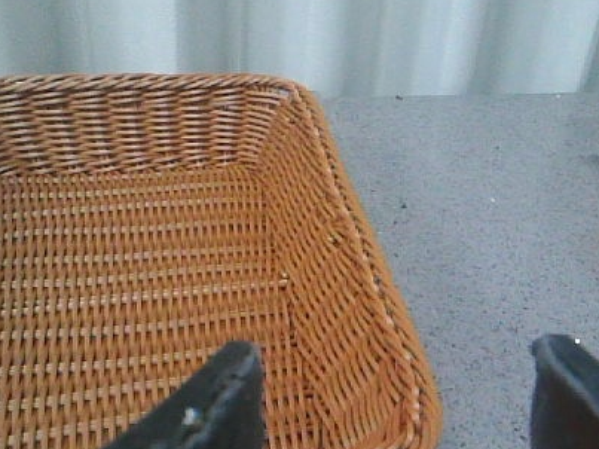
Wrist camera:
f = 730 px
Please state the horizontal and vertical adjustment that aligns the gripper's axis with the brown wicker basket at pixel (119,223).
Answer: left by 0.160 metres, then down by 0.086 metres
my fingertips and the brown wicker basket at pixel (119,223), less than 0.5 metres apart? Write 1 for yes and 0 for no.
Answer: 1
